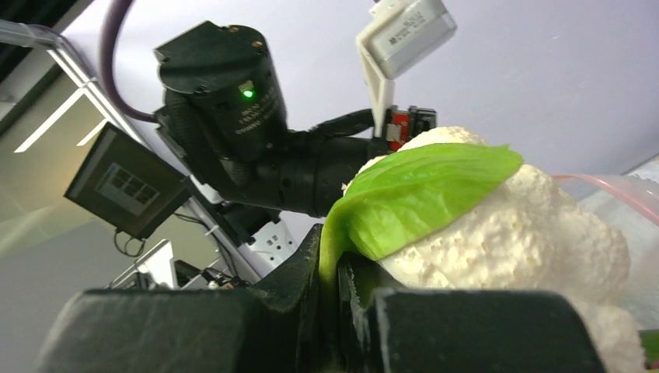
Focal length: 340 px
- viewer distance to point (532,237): 7.9 cm
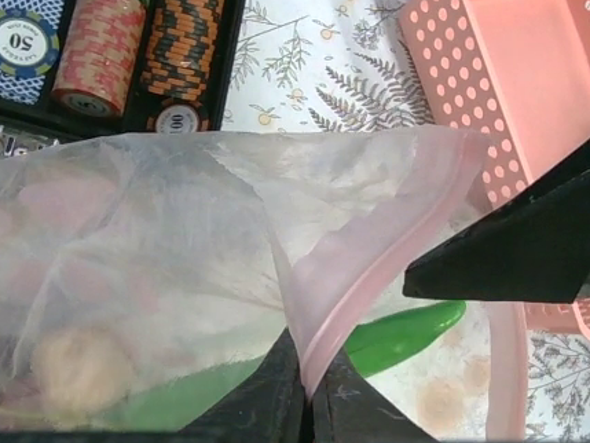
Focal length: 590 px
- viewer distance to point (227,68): 38.1 cm
